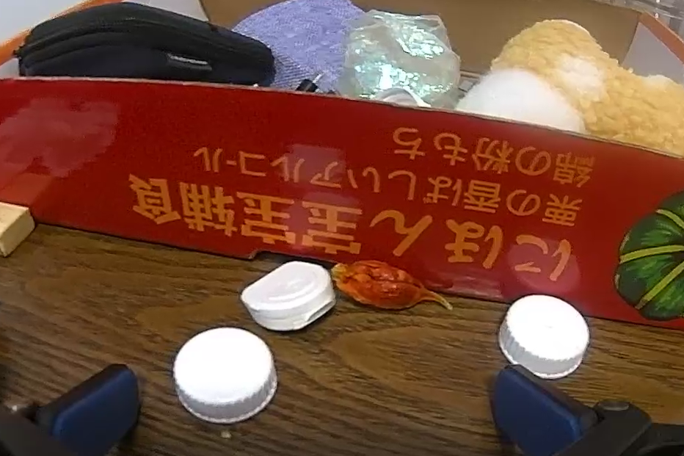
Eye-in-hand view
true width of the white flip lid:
3 cm.
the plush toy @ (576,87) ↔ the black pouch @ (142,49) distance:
17 cm.
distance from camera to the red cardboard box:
17 cm.
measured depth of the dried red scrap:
18 cm.
